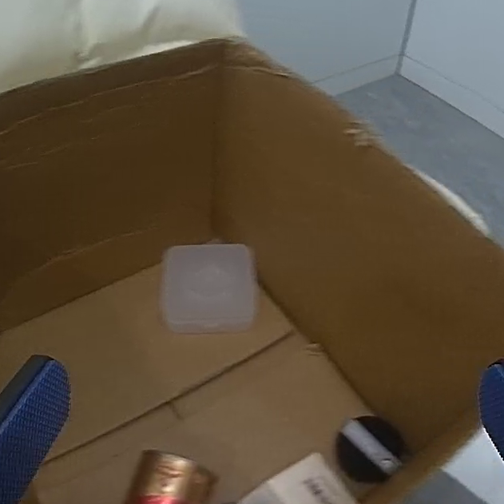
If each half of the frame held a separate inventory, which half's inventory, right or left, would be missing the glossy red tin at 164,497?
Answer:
right
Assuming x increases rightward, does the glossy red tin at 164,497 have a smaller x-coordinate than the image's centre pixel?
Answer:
yes
